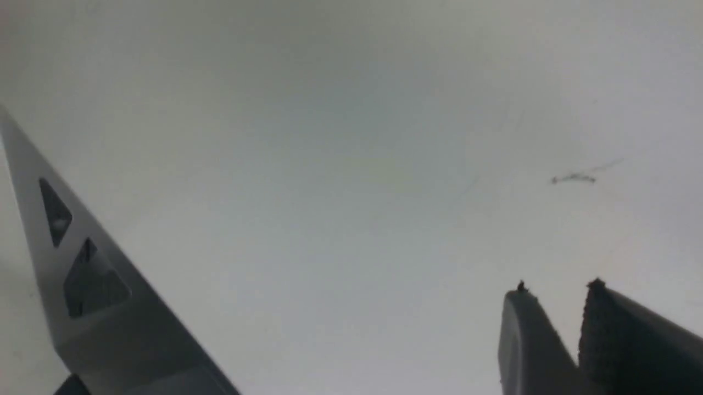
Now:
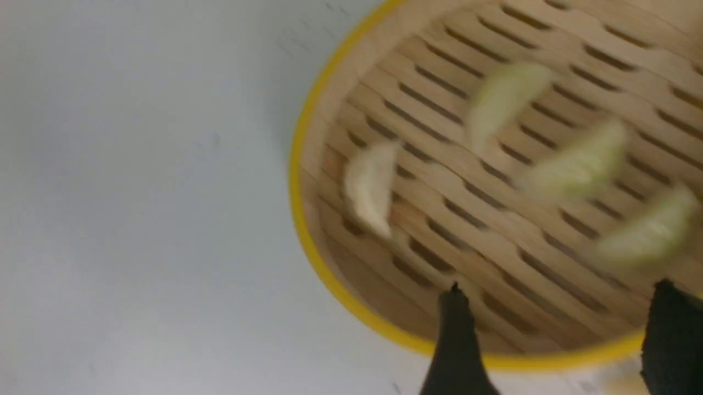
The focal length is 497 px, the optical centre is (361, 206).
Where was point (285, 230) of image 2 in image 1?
out of view
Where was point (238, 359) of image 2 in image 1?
out of view
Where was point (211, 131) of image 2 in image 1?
out of view
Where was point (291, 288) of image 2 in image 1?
out of view
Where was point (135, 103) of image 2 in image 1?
out of view
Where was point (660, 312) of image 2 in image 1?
on the gripper
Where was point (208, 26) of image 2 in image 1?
out of view
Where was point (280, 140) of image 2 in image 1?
out of view
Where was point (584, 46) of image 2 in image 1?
out of view
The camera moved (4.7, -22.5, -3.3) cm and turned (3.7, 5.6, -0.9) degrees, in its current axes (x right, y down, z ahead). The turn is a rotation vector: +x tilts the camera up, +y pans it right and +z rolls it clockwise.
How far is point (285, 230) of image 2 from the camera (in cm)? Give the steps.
Match in image 1: out of view, so can't triangulate
Depth ≈ 32.0 cm
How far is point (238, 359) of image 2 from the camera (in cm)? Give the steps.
Match in image 1: out of view, so can't triangulate
Depth ≈ 30.9 cm
